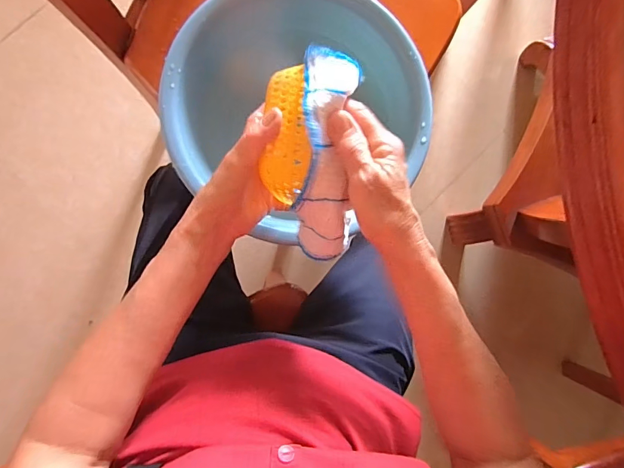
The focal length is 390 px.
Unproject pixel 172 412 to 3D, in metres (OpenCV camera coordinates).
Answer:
(-0.123, 0.157, 0.341)

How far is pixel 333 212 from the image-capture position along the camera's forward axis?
32.5 cm

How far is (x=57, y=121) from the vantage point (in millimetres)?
932

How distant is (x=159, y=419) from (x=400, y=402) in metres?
0.248

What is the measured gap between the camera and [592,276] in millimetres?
323

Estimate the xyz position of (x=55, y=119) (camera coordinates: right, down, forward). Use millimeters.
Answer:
(-616, -275, 932)

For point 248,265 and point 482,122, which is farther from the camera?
point 482,122

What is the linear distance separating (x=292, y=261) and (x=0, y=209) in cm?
73.3

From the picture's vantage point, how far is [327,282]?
1.945 feet

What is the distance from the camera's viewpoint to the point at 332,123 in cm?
29.8

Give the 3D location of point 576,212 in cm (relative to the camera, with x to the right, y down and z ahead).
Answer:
(22.0, -1.8, 32.2)

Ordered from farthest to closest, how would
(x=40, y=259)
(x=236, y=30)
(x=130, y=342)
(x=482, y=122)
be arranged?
1. (x=482, y=122)
2. (x=40, y=259)
3. (x=236, y=30)
4. (x=130, y=342)

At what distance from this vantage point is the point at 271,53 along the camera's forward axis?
51.2 cm

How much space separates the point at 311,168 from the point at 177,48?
0.264 m

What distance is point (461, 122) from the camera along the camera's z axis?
107.8 centimetres

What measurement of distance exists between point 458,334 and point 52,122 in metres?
1.028

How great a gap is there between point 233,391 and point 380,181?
0.723 ft

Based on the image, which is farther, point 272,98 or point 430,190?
point 430,190

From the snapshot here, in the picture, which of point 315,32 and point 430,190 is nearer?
point 315,32

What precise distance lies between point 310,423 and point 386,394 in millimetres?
127

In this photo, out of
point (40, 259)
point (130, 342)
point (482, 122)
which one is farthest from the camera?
point (482, 122)

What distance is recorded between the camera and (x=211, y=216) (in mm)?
324

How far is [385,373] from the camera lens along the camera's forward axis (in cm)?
51.5
